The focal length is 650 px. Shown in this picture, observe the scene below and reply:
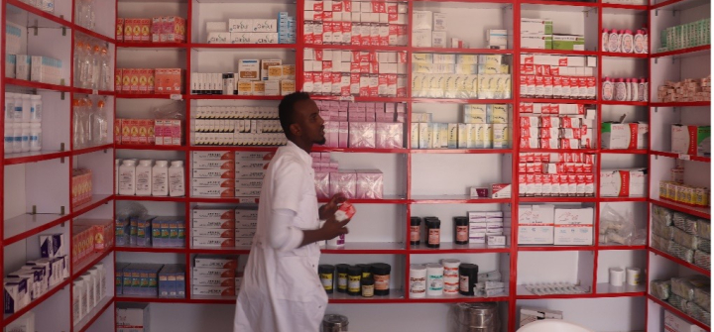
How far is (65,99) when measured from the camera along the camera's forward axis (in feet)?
12.6

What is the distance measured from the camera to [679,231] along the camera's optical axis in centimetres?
455

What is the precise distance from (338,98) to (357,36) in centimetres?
47

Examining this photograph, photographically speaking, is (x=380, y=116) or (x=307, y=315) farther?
(x=380, y=116)

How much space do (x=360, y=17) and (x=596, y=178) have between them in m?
2.11

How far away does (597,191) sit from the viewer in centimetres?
483

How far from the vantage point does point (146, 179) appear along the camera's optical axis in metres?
4.71

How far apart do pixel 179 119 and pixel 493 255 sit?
263cm

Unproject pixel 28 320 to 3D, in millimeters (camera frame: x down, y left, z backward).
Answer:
(843, 1792, -3553)

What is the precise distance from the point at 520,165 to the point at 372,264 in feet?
4.38

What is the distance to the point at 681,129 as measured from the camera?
14.9 feet

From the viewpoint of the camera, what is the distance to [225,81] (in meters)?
4.66

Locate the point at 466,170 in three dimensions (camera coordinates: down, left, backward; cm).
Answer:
(4, -85, -507)

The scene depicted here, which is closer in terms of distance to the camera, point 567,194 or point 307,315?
point 307,315

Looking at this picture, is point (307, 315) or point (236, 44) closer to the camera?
point (307, 315)

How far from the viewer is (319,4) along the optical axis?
15.2 feet

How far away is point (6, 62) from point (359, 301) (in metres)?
2.71

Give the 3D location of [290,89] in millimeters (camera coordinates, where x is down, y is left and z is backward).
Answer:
(-544, 477, -4645)

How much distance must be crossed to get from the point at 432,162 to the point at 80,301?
8.76 ft

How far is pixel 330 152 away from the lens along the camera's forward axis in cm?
476

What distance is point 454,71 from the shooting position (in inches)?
187
